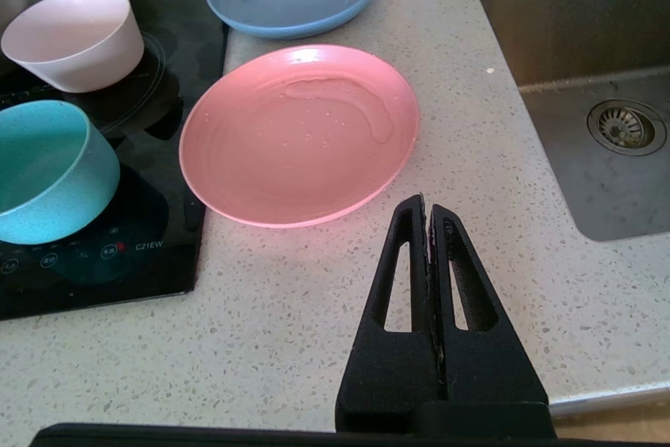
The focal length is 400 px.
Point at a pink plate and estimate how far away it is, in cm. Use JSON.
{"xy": [298, 135], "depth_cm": 36.9}
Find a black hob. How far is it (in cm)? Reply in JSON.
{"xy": [127, 259], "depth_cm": 31.3}
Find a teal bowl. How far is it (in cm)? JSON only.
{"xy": [69, 172], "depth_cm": 28.9}
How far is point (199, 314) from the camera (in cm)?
29.1
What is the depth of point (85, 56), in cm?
38.8
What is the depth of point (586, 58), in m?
0.65
